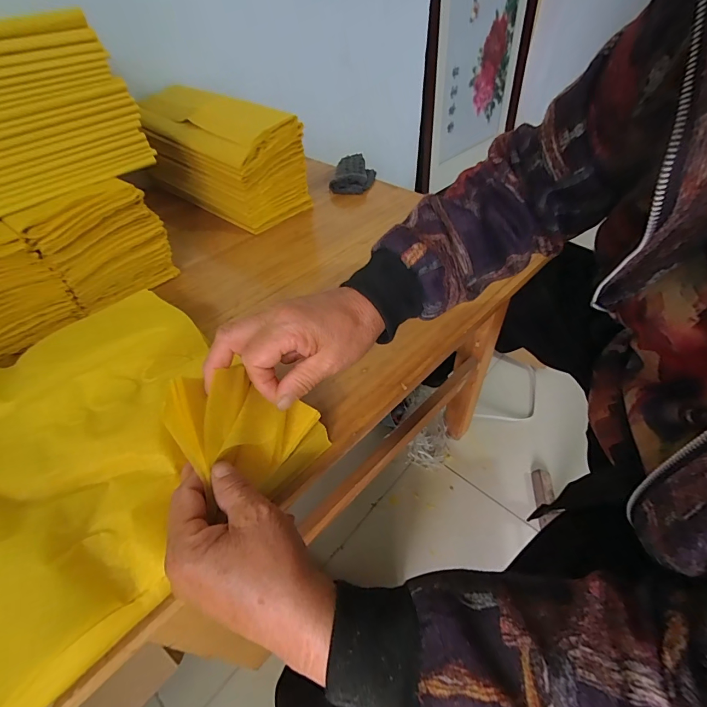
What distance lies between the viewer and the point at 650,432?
0.808 feet

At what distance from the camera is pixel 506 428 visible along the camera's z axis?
0.842 metres

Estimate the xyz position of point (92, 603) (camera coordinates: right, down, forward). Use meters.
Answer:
(-0.150, 0.143, 0.215)

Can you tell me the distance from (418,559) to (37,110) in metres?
0.797

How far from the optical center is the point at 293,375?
0.898ft

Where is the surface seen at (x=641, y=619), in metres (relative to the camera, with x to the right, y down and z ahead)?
(0.150, 0.139, 0.196)

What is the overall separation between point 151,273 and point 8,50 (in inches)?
9.03

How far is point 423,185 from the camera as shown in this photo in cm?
143.5

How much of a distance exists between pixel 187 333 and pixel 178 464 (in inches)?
5.81

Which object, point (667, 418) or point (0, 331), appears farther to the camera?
point (0, 331)

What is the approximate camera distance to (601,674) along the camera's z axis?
181mm

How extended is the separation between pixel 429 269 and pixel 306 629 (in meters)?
0.242

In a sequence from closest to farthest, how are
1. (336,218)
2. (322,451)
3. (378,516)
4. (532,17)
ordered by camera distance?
(322,451), (336,218), (378,516), (532,17)

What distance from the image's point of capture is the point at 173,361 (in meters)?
0.348

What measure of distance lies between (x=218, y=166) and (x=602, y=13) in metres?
2.044

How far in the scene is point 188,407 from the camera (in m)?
0.260

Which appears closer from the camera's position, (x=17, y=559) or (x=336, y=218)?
(x=17, y=559)

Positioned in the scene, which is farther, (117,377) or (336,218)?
(336,218)

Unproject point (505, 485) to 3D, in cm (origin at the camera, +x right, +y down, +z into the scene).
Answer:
(30.6, 26.5, 75.1)

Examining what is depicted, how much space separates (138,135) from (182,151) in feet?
0.433

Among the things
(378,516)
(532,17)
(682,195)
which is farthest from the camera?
(532,17)

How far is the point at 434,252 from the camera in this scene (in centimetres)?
28.5

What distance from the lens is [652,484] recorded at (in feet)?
0.686
